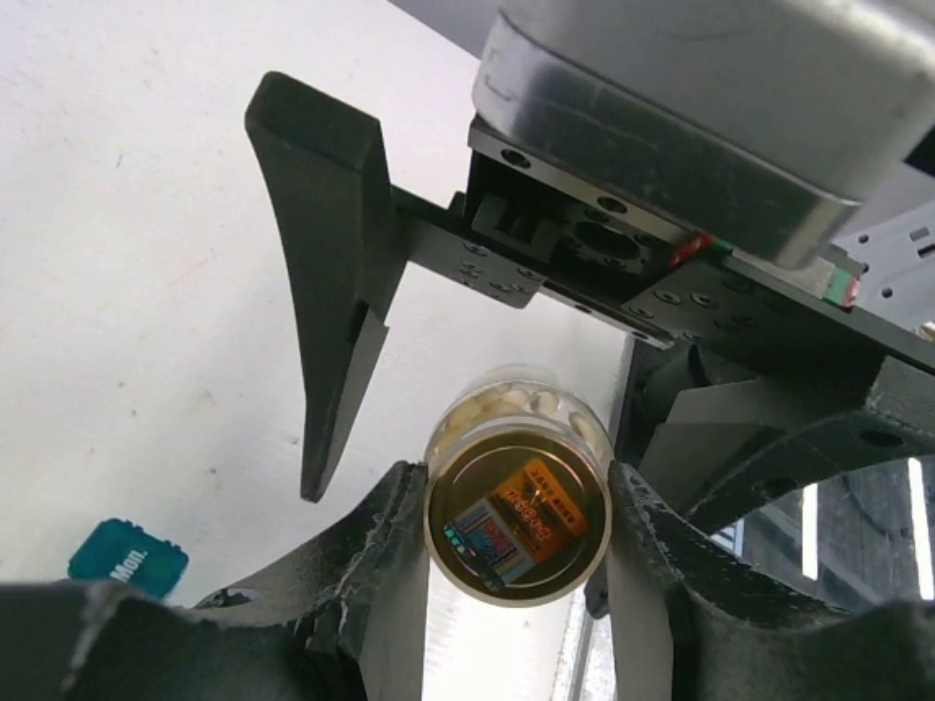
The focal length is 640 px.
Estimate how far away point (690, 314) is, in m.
0.145
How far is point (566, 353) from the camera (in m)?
0.464
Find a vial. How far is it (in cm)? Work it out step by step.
Location: (517, 456)
Edge pixels: (429, 486), (607, 486)
Apparent size = 607 − 429 = 178 px
Real size ≈ 3.7 cm
Distance from the camera = focal length × real size / apparent size = 640 × 3.7 / 178 = 13.3 cm
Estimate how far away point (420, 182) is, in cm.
47.0
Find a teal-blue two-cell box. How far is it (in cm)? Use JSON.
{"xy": [118, 551], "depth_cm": 27.0}
